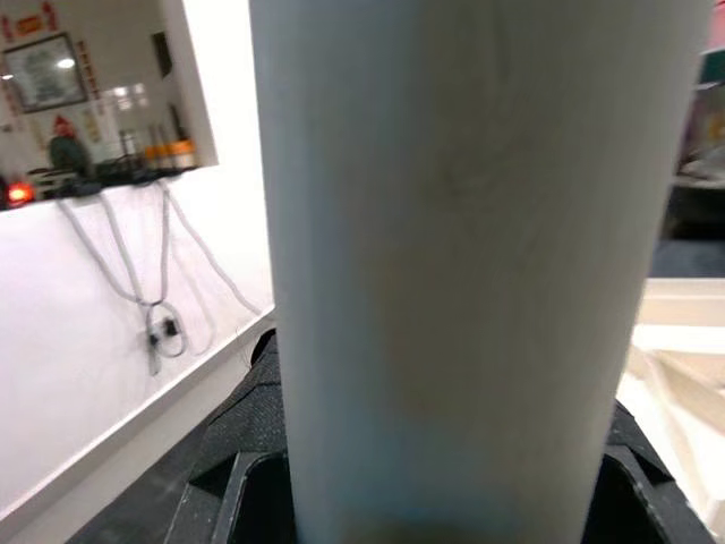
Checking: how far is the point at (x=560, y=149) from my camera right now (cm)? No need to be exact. Approximately 4 cm.
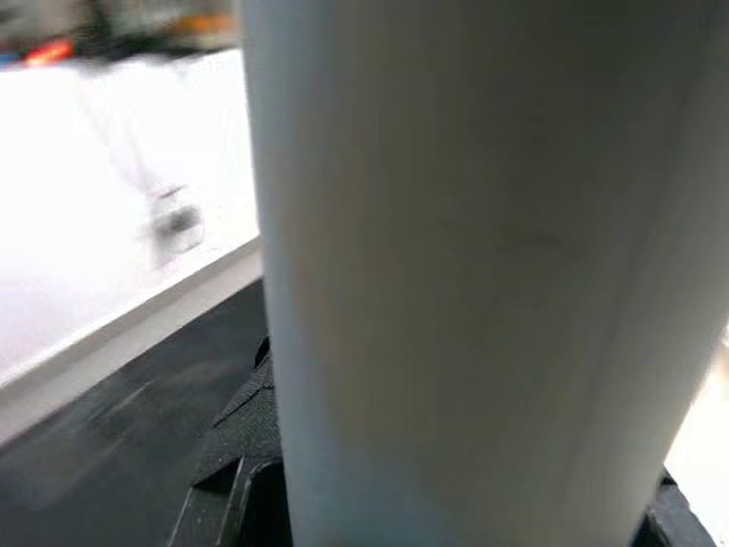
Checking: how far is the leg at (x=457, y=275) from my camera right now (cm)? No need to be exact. Approximately 4 cm.
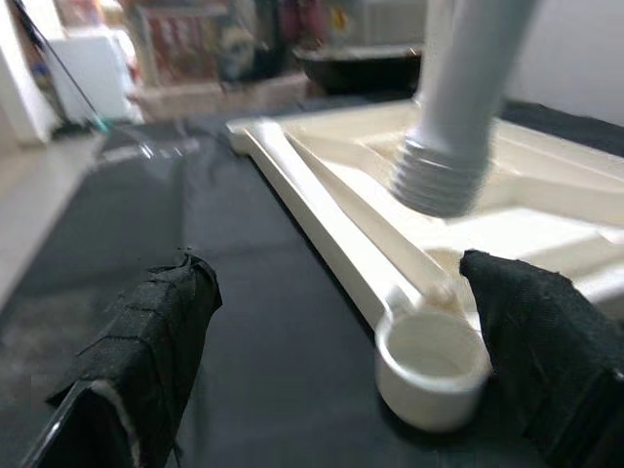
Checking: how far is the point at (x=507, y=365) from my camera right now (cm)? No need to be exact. Approximately 8 cm.
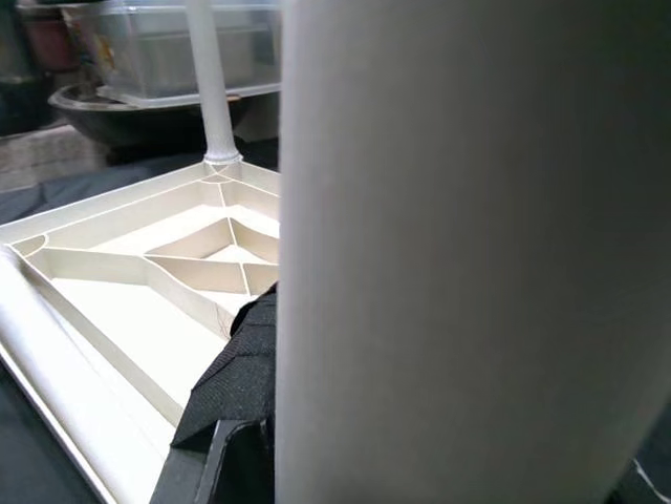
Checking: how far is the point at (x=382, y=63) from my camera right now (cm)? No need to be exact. Approximately 4 cm.
